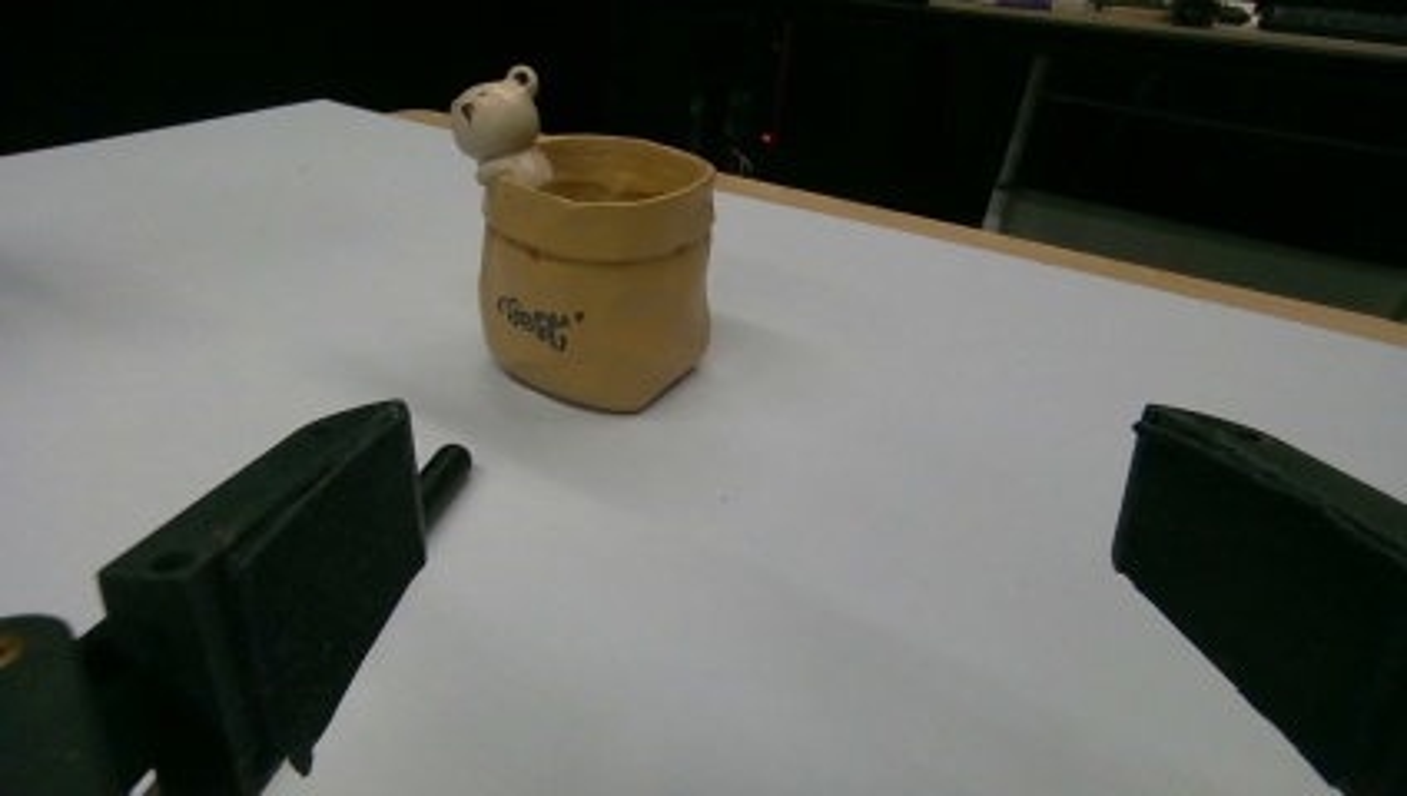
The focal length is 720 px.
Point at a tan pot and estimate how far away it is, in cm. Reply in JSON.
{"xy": [592, 273], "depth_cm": 22.3}
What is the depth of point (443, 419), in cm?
24.8
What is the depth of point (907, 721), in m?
0.16
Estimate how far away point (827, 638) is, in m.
0.18
